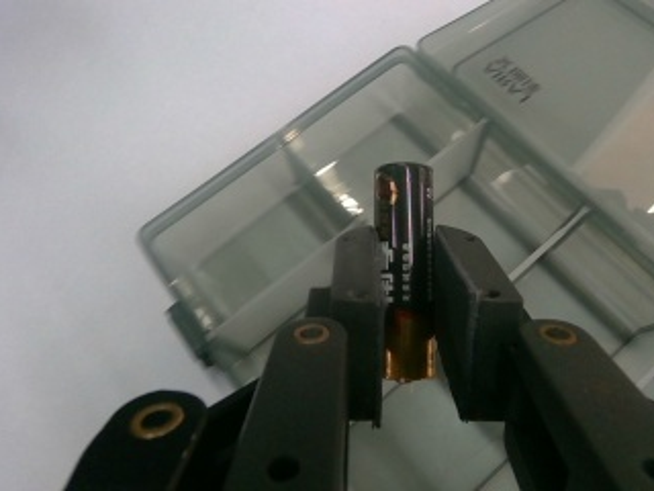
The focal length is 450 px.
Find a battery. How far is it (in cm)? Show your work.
Pixel: (403, 179)
Edge pixels: (403, 164), (405, 381)
Span in the image = √((405 - 403)² + (381 - 164)²) = 217 px
Actual span ≈ 4.7 cm
Distance = focal length · actual span / span in the image = 450 · 4.7 / 217 = 9.7 cm
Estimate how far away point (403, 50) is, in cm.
18.6
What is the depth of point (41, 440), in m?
0.177
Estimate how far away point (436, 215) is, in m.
0.198
